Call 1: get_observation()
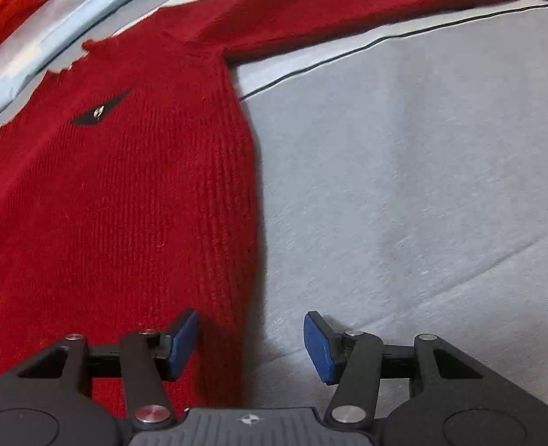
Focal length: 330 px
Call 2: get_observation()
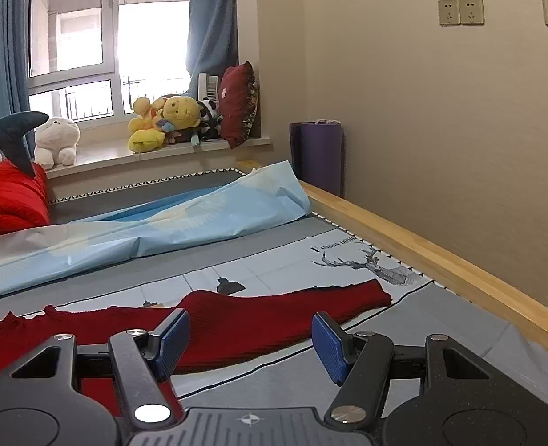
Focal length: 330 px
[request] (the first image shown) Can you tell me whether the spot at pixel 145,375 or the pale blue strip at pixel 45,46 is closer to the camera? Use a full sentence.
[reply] Between the spot at pixel 145,375 and the pale blue strip at pixel 45,46, the lens is nearest to the spot at pixel 145,375.
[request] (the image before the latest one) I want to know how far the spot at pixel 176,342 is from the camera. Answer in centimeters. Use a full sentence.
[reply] The camera is separated from the spot at pixel 176,342 by 9.9cm.
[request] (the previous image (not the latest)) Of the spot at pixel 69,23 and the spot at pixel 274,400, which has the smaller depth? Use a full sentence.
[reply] In the comparison between the spot at pixel 69,23 and the spot at pixel 274,400, the closer to the camera is the spot at pixel 274,400.
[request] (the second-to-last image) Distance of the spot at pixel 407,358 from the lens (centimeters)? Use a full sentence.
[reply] The depth of the spot at pixel 407,358 is 8.5cm.
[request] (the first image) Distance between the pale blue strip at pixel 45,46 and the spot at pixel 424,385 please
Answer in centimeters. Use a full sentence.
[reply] The distance separating the pale blue strip at pixel 45,46 and the spot at pixel 424,385 is roughly 88.1cm.
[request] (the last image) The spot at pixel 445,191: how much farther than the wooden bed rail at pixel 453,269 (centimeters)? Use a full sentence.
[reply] Subtracting the depth of the wooden bed rail at pixel 453,269 from that of the spot at pixel 445,191 gives 43.4cm.
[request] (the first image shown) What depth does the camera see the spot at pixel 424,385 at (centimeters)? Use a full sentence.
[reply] Measured from the camera, the spot at pixel 424,385 is 6.5cm away.
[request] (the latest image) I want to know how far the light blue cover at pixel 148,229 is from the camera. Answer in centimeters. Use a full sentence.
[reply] The range from the camera to the light blue cover at pixel 148,229 is 83.1cm.
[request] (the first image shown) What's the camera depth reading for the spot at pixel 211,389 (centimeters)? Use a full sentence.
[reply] The camera sees the spot at pixel 211,389 at a depth of 13.1cm.
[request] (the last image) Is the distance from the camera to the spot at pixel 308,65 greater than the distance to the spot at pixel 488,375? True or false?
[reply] True
